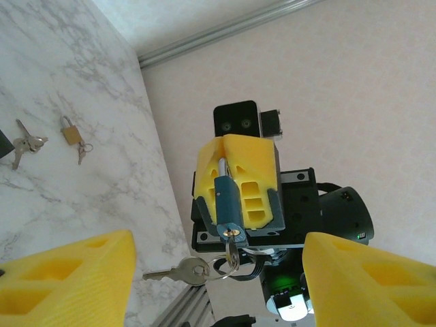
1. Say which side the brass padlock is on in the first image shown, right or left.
left
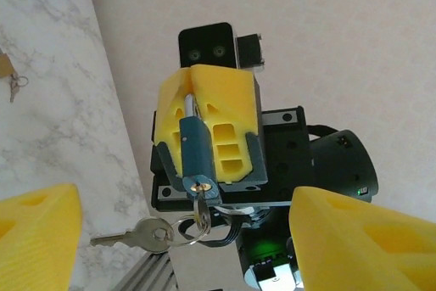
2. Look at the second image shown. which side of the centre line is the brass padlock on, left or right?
left
